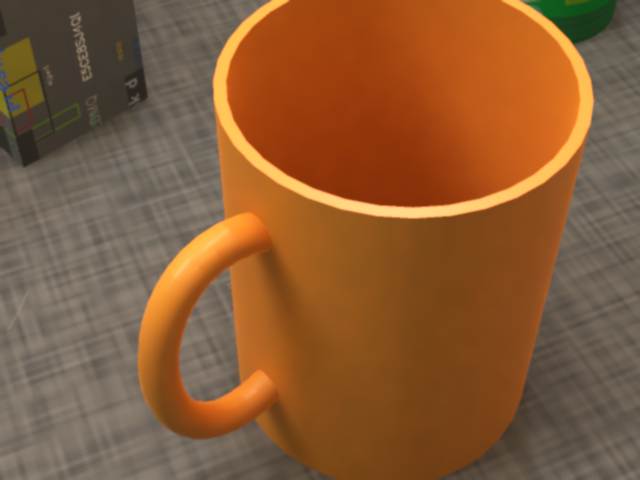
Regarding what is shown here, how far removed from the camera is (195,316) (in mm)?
354

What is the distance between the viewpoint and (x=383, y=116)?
0.323 metres

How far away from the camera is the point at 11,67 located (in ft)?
1.210

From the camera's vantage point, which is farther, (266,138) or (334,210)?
(266,138)

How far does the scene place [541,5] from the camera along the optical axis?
1.422 ft

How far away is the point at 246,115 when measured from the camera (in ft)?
0.941

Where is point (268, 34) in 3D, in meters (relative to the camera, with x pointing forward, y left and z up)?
(0.280, 0.013, 0.053)

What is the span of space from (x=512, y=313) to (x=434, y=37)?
0.082 metres

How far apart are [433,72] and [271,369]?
9.5cm

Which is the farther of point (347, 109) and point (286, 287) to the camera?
point (347, 109)

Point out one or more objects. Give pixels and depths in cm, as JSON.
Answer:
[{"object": "mug", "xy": [370, 287], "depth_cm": 24.6}]

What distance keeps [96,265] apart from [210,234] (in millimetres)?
134

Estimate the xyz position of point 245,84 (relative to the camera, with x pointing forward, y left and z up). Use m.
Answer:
(0.279, 0.019, 0.040)

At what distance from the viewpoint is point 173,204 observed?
388 millimetres

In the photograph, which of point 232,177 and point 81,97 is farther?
point 81,97

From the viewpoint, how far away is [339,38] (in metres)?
0.298

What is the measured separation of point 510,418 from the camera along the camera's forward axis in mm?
324

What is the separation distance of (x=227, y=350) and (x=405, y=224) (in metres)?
0.131
